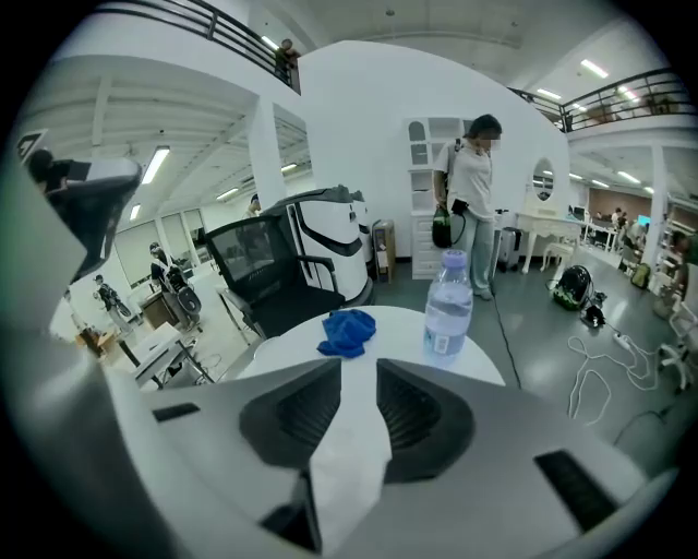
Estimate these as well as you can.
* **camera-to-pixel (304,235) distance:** 1.1m
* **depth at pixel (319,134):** 1.8m
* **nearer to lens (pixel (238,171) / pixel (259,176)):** Pixel (259,176)
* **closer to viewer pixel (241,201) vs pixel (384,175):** Pixel (384,175)
